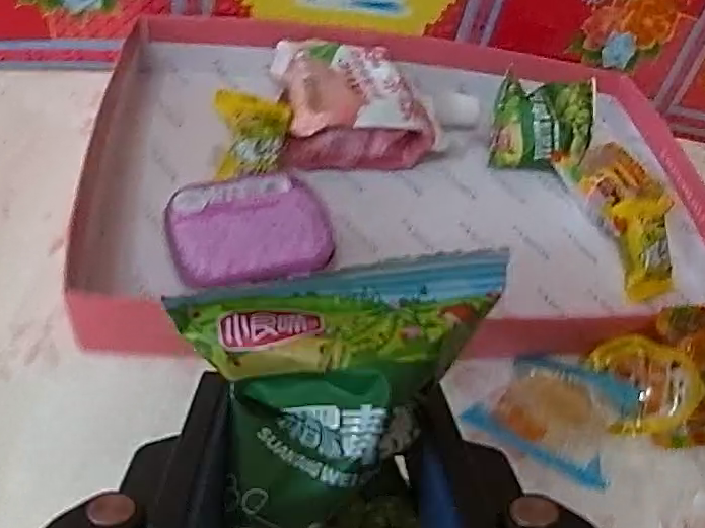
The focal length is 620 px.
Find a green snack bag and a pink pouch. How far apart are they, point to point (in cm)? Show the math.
Green snack bag: pixel (545, 128), depth ≈ 28.6 cm
Pink pouch: pixel (252, 228), depth ≈ 22.2 cm
Difference in the image plane ≈ 14.4 cm
Depth difference = 28.6 - 22.2 = 6.4 cm
Total distance = sqrt(difference in the image plane^2 + depth difference^2) = sqrt(14.4^2 + 6.4^2) = 15.8 cm
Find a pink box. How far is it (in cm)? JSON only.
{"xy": [156, 137], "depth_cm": 27.3}
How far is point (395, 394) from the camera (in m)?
0.095
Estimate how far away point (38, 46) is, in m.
0.296
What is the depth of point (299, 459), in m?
0.092
